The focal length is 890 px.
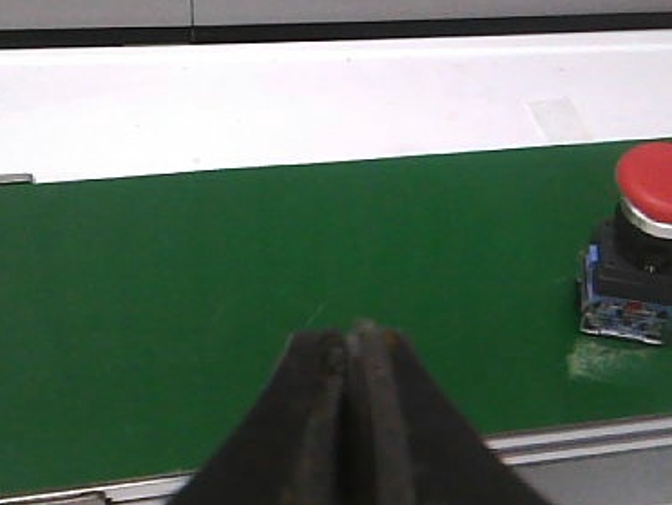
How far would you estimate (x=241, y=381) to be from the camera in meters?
0.33

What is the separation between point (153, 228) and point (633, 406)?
0.20 meters

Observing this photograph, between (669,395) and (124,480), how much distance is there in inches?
7.72

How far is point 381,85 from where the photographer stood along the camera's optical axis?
564mm

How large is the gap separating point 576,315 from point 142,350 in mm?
169

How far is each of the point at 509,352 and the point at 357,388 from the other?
0.25 meters

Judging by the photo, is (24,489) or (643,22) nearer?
(24,489)

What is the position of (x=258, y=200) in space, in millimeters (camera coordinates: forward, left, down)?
(392, 35, -23)

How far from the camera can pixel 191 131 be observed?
1.721ft

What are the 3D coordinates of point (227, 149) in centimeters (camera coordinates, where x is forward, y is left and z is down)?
(51.6, 6.4, -6.0)

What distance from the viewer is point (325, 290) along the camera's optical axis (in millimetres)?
360

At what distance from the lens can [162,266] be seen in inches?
14.29

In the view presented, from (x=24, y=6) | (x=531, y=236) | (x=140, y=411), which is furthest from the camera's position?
(x=24, y=6)

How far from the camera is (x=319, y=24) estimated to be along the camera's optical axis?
1.956ft

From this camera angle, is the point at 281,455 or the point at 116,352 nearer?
the point at 281,455

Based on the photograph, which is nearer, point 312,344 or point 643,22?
point 312,344

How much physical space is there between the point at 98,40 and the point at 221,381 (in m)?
0.33

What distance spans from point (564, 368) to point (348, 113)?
0.838 ft

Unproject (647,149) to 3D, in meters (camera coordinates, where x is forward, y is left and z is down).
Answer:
(0.327, -0.115, -0.038)

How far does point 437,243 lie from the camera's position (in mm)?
380

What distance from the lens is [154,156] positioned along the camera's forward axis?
1.669 ft

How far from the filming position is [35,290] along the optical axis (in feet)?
1.15

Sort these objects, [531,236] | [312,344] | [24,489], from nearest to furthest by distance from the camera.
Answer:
[312,344], [24,489], [531,236]
